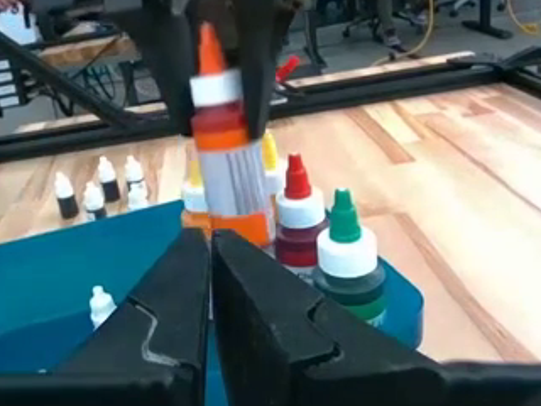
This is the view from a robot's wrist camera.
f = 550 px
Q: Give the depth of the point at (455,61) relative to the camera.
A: Maybe 0.830 metres.
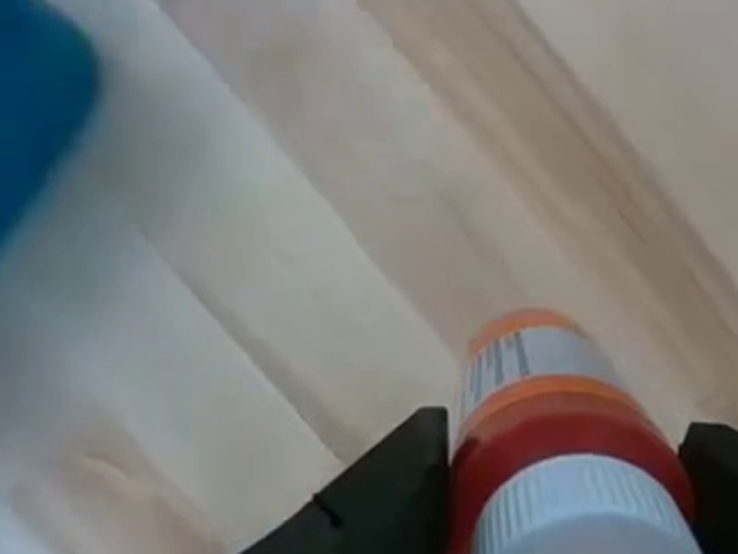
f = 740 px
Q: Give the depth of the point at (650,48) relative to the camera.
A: Maybe 0.200 metres.
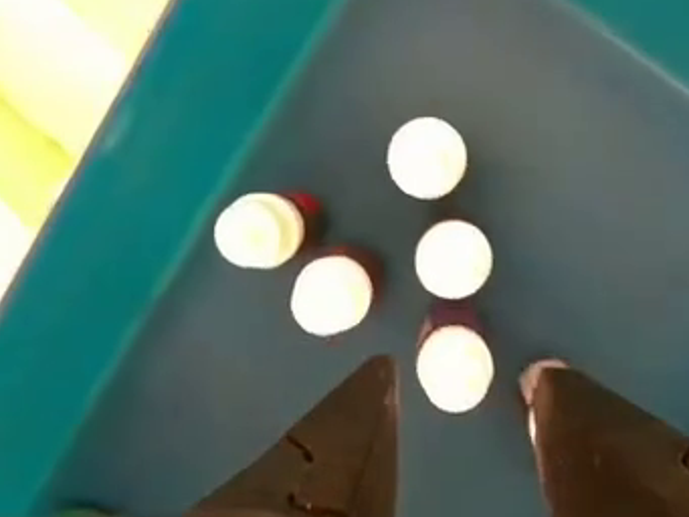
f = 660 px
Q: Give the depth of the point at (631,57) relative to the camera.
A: Maybe 0.166 metres.
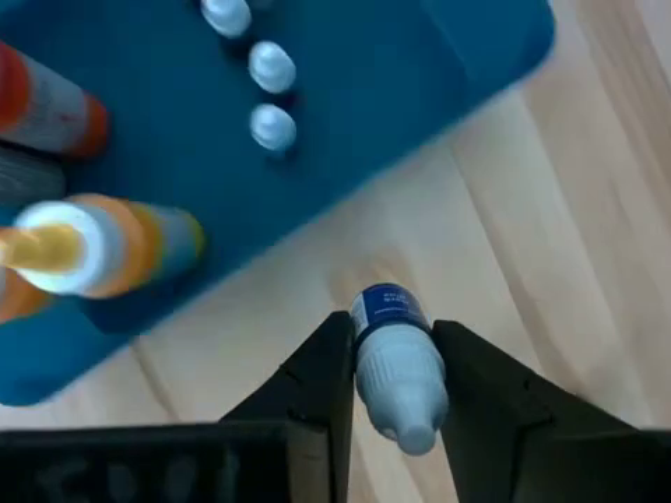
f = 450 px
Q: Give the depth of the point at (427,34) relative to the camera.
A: Maybe 0.230 metres.
